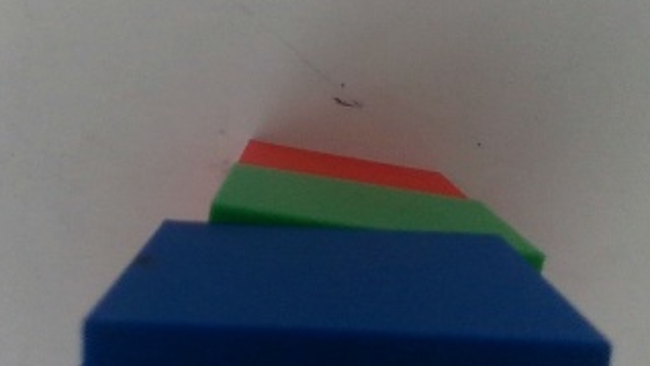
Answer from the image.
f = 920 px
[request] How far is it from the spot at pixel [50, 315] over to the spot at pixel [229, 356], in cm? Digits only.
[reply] 15.9
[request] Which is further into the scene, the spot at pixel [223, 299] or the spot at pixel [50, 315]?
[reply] spot at pixel [50, 315]
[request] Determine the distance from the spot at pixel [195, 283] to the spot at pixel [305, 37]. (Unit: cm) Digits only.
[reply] 13.5
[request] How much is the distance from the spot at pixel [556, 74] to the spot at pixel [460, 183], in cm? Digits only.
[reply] 3.5
